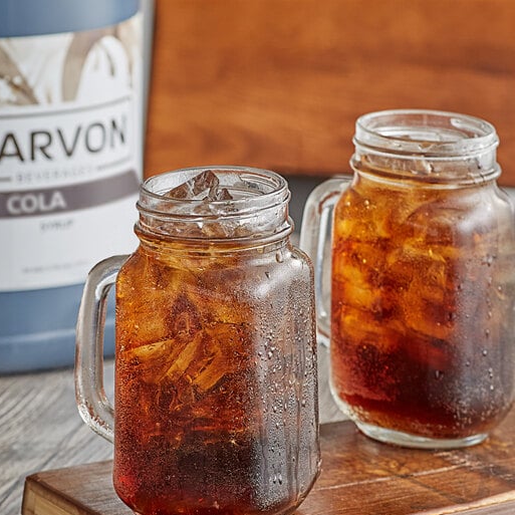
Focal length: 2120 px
Q1. Range to the spot at pixel (48, 274) in meters?
A1. 1.125

Q2. The jar handle @ (94, 347) — depth in meters?
A2. 0.884

Q3. For the second glass mug @ (208, 356) and the spot at pixel (108, 239), which is farther from the camera?
A3. spot at pixel (108, 239)

Q4. How far do you reckon the jar rim @ (215, 204) is from the second glass mug @ (208, 356) in meters?
A4. 0.060

Q5. At what distance from the camera does the ice cube @ (195, 186) appear in meters?
A5. 0.861

Q6. From the camera, how far is the spot at pixel (488, 157) in meters?
A6. 0.945

Q7. camera to the jar rim @ (215, 204) distance pls
(Unit: meters)
A7. 0.836

